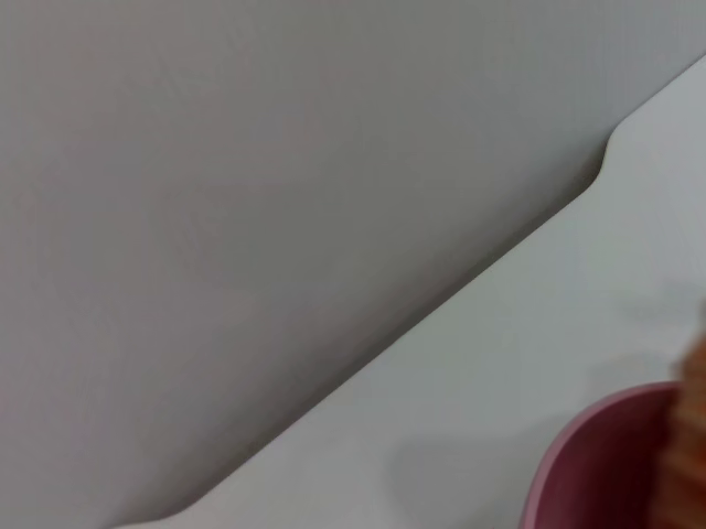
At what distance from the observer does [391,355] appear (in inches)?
15.72

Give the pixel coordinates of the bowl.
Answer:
(595,462)

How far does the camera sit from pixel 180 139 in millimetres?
269

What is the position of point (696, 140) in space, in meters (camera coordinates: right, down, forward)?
(0.221, -0.080, 0.427)

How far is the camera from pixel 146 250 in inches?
11.41

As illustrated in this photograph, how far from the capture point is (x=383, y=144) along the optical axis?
33.6cm

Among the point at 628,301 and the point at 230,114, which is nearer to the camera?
the point at 230,114

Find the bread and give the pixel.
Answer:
(692, 440)

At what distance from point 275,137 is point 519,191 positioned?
0.195m

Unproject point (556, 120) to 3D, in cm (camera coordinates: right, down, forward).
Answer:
(12.7, -8.9, 40.9)

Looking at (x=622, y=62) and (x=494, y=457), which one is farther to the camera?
(x=622, y=62)

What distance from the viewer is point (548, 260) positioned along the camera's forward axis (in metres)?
0.407

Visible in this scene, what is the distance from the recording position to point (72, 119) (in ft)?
0.787

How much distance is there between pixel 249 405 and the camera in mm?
393

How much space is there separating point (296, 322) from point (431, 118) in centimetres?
13.3

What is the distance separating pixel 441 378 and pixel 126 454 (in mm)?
175

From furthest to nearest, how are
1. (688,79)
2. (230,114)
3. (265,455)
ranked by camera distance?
(688,79) → (265,455) → (230,114)

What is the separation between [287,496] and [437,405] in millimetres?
95

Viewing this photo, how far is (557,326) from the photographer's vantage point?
379mm
